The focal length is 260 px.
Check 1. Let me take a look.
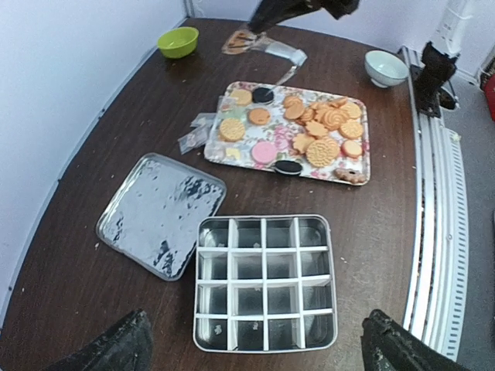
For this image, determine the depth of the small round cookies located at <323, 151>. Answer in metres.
0.427 metres
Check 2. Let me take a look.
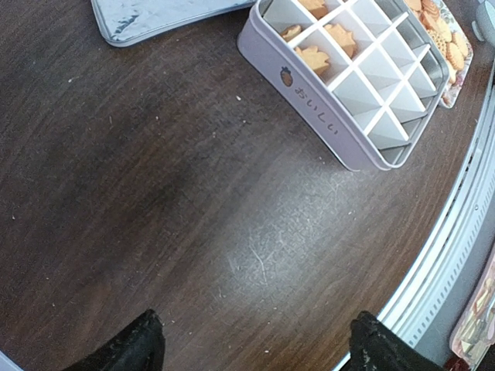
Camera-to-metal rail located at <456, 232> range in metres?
0.315 metres
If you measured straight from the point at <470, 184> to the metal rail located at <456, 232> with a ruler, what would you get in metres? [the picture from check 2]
0.085 metres
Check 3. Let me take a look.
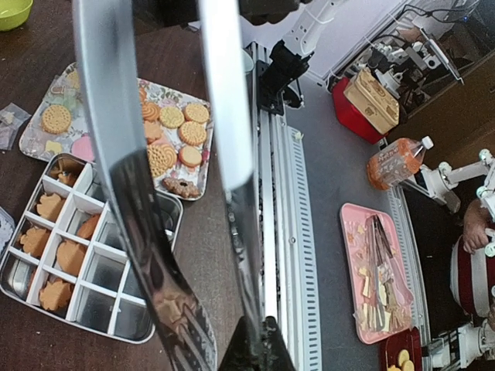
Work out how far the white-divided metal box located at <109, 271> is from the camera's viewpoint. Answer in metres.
0.274 metres
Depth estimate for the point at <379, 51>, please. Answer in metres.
1.056 metres
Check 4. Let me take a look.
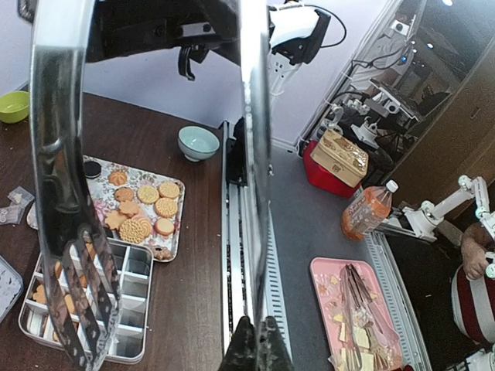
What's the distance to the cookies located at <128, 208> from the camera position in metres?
0.454 metres
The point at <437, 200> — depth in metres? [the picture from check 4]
2.207 metres
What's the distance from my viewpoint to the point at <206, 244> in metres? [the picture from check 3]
0.371 metres
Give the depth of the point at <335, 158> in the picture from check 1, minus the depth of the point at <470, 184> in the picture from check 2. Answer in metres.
0.129 metres
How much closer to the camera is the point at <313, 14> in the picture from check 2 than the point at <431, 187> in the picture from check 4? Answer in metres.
2.108 metres
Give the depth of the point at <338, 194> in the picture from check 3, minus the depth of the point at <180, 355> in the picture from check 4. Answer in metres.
0.231 metres
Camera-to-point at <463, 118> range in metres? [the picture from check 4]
2.024 metres
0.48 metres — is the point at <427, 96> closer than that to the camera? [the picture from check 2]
Yep
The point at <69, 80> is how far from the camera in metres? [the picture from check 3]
0.336 metres
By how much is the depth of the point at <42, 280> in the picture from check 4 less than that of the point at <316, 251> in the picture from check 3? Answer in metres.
0.189 metres
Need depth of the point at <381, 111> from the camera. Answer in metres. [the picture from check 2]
0.198 metres
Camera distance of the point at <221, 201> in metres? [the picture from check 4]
0.612 metres
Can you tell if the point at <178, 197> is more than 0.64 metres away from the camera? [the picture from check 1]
Nope
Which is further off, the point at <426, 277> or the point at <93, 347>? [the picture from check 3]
The point at <426, 277>
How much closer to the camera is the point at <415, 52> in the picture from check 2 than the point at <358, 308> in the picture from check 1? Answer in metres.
0.121 metres
